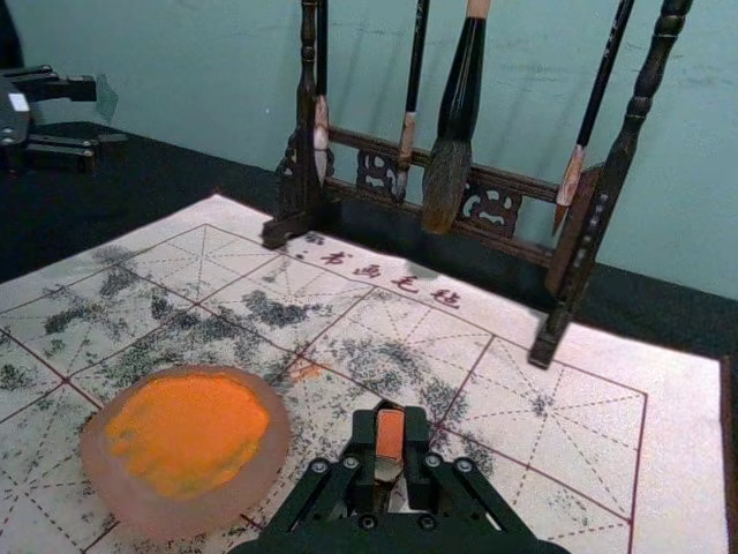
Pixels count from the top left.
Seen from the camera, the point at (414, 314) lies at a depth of 34.1 centimetres.
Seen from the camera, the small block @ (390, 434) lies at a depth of 15.9 centimetres.
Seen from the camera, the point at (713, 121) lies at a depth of 34.5 centimetres.
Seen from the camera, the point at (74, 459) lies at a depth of 22.7 centimetres.
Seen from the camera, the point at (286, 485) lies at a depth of 22.4 centimetres.
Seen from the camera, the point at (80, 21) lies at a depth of 65.1 centimetres.
